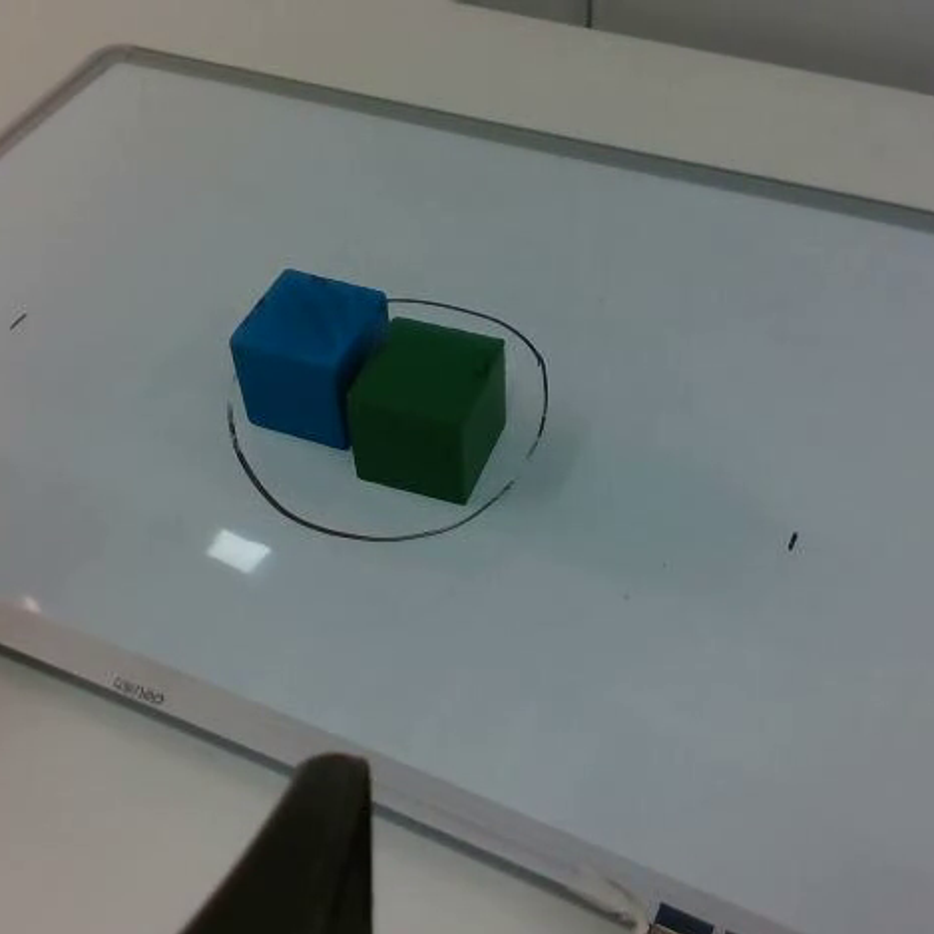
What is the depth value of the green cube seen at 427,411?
18.3in
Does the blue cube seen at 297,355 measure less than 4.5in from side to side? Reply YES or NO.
YES
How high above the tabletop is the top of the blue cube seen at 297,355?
2.2in
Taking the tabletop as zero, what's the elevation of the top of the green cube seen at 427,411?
2.2in
